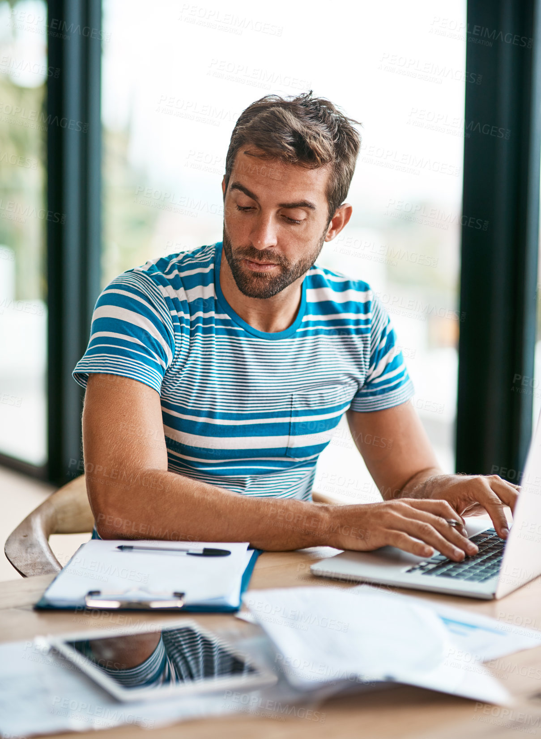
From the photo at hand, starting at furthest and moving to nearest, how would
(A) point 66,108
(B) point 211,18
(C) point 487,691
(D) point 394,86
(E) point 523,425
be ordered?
(A) point 66,108 > (B) point 211,18 > (D) point 394,86 > (E) point 523,425 > (C) point 487,691

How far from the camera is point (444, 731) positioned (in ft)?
1.83

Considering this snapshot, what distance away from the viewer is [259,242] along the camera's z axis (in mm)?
1321

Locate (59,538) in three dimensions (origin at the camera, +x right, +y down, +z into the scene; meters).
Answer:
(-0.89, 0.71, 2.95)

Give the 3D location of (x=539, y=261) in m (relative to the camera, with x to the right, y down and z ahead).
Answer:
(0.70, -0.28, 1.81)

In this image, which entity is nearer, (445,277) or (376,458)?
(376,458)

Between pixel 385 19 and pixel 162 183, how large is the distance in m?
1.39

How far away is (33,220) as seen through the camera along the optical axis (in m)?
3.68

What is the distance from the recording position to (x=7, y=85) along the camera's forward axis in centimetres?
373

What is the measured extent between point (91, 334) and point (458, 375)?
3.60ft

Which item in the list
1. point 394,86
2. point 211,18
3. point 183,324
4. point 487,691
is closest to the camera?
point 487,691

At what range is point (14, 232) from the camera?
3.85 meters

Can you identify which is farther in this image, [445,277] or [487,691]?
[445,277]

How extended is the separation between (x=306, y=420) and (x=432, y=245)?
0.97 m

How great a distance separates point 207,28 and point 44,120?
1068 mm

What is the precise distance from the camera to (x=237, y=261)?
1365 mm

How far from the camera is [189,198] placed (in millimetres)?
3139

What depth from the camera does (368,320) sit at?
1549mm

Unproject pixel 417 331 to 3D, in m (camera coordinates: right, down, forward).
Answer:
(0.48, -0.12, 2.28)

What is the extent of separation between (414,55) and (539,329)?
3.04ft

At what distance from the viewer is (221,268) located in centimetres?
146

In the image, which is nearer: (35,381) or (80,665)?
(80,665)

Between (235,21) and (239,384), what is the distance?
1.99 meters
